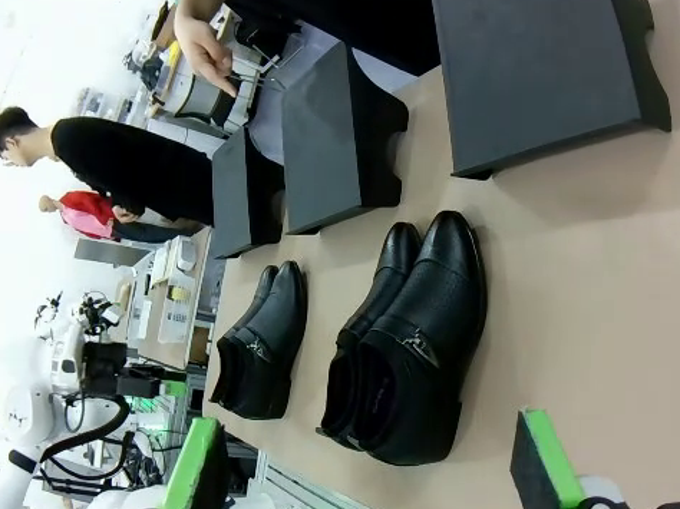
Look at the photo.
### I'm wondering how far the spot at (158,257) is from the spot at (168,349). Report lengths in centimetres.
My estimate is 72.5 cm.

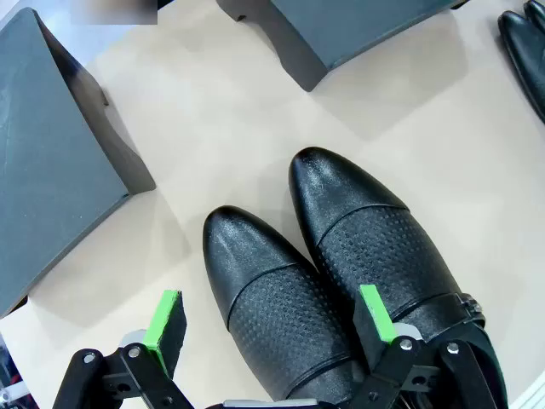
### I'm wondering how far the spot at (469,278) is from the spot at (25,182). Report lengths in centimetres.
My estimate is 39.8 cm.

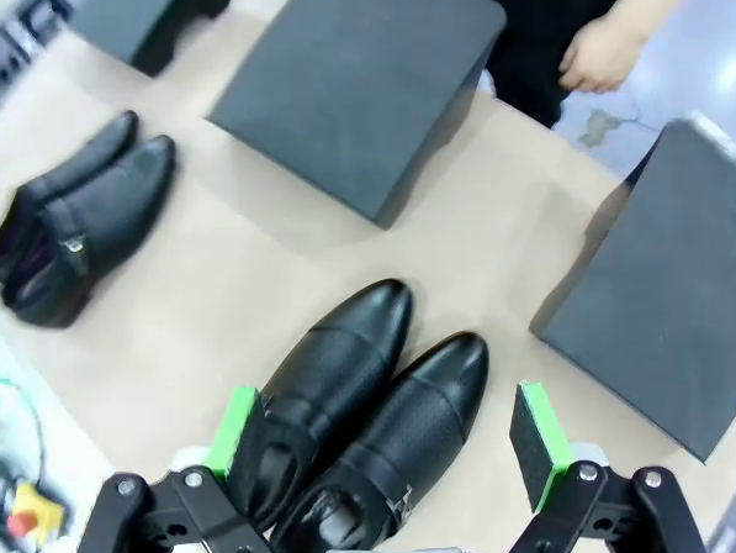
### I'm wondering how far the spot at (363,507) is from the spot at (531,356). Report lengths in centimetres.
My estimate is 21.0 cm.

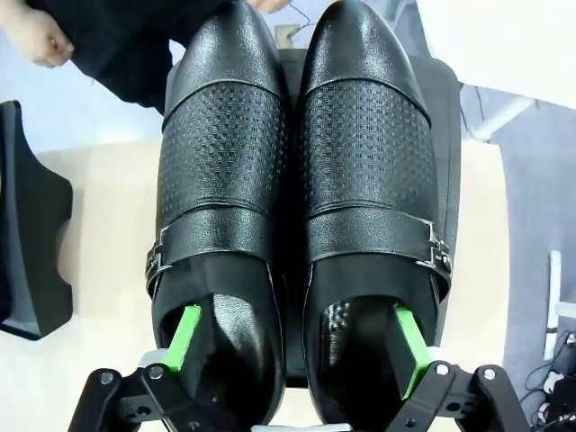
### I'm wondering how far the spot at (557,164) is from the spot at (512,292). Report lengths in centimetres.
My estimate is 63.4 cm.

